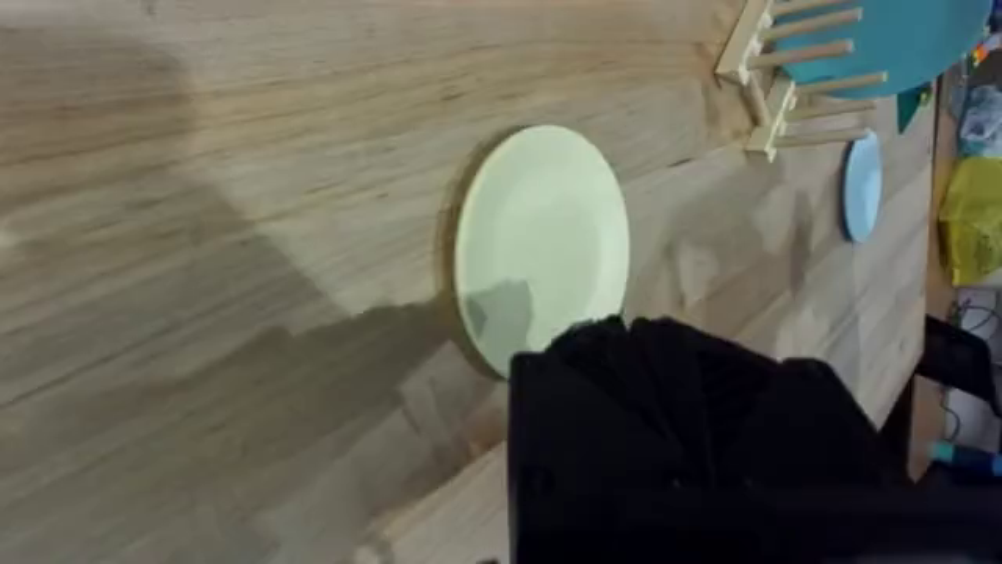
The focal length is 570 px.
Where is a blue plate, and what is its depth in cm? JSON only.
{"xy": [913, 36], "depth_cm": 35.5}
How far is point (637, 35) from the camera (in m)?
0.298
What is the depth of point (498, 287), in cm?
24.1
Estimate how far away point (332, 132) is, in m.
0.185
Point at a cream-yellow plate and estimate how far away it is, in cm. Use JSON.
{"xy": [544, 229], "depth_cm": 25.7}
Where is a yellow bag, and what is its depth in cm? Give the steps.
Position in the image: (973, 204)
Endpoints: (969, 157), (969, 282)
Apparent span = 282 − 157 = 125 px
True span ≈ 40.0 cm
Distance = focal length × true span / apparent span = 570 × 40.0 / 125 = 182.4 cm
